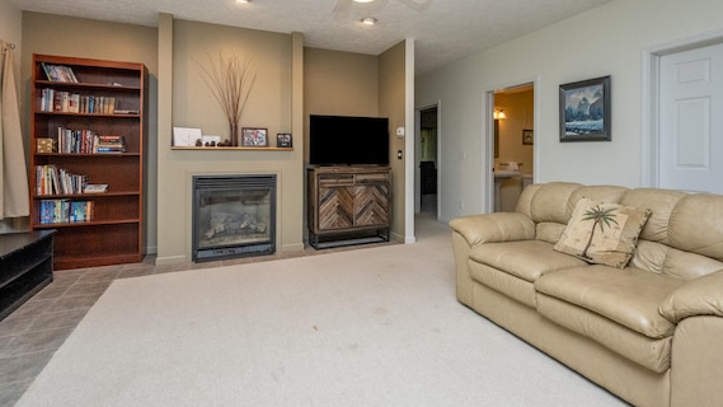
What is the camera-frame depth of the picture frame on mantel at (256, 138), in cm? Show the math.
Edge pixels: (240, 137), (268, 137)
True span parallel to the image plane ~ 33.7 cm
Span in the image = 268 - 240 = 28 px
Focal length ~ 360 px
Distance from the camera = focal length * true span / span in the image = 360 * 33.7 / 28 = 433.3 cm
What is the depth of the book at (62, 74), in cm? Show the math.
Edge pixels: (41, 64), (78, 81)
True span parallel to the image plane ~ 41.9 cm
Span in the image = sqrt((78 - 41)**2 + (81 - 64)**2) = 41 px
Distance from the camera = focal length * true span / span in the image = 360 * 41.9 / 41 = 367.9 cm
